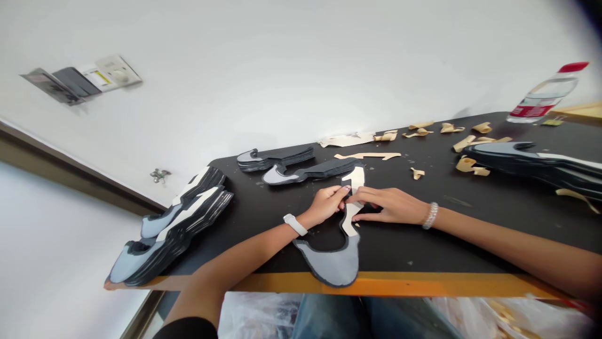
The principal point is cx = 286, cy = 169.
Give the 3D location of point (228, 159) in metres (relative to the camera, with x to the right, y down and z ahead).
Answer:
(-0.298, -0.066, 0.770)

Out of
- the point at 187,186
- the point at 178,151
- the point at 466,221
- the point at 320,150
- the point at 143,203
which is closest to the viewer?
the point at 466,221

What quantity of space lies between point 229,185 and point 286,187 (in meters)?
0.24

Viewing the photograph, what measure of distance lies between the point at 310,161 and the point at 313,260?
1.312 feet

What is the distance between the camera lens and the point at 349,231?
283 mm

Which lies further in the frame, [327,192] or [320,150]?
[320,150]

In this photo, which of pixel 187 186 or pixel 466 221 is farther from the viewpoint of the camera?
pixel 187 186

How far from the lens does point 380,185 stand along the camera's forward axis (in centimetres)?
37.8

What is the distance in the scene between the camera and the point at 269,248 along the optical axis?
10.37 inches

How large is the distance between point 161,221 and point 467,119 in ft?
3.65

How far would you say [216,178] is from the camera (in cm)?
53.1

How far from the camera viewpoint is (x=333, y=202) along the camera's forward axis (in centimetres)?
30.1

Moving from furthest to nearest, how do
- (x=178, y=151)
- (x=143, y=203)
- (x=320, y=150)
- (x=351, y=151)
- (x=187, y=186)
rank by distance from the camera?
(x=143, y=203), (x=178, y=151), (x=320, y=150), (x=351, y=151), (x=187, y=186)

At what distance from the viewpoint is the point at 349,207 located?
311 mm

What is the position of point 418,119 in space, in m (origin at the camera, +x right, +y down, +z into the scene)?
(0.535, -0.268, 0.609)

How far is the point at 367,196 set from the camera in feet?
0.90

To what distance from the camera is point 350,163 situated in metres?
0.46

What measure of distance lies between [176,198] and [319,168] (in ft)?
1.39

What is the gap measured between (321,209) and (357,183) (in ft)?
0.38

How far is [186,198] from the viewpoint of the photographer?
425 mm

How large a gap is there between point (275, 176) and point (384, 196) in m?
0.29

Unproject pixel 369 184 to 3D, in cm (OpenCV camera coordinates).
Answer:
(21.9, 5.0, 39.3)

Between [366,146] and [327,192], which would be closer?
[327,192]
